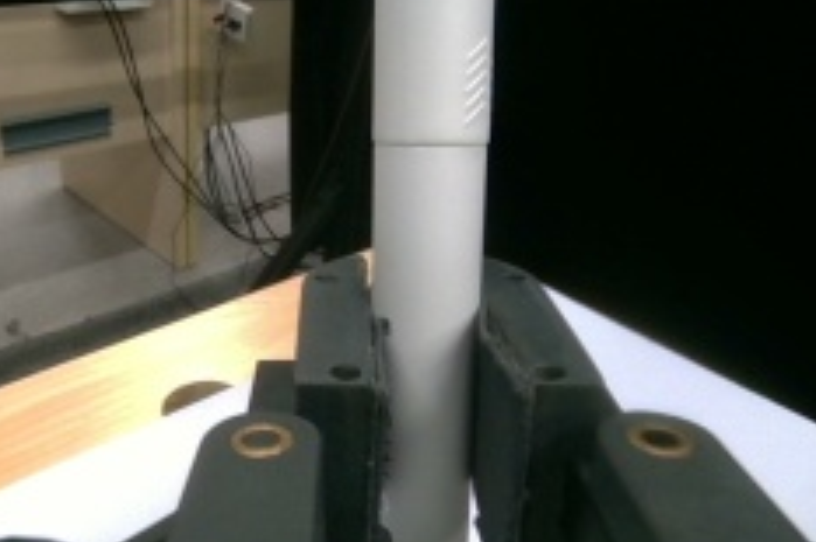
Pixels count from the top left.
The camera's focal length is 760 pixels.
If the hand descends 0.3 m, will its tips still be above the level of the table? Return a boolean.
false
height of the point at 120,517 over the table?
roughly 0.000 m
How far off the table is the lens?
roughly 0.253 m
